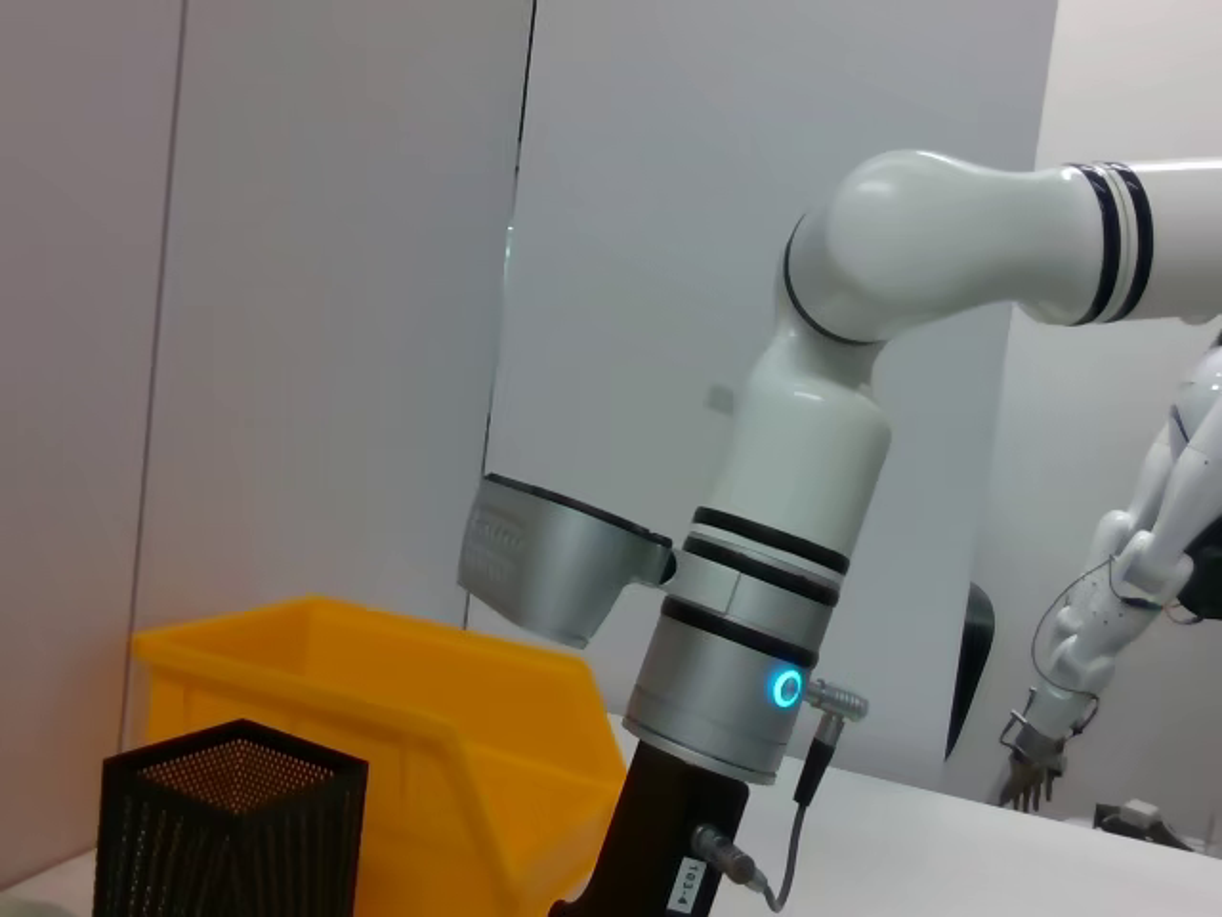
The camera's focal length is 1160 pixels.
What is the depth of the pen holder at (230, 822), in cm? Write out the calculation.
Actual size ≈ 9.6 cm
Edges: (100, 818), (363, 818)
Size in the image = 363 − 100 = 263 px
Depth = focal length × actual size ÷ size in the image = 1160 × 9.6 ÷ 263 = 42.3 cm
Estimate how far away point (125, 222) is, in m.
0.559
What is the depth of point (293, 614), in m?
0.662
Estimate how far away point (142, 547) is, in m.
0.602
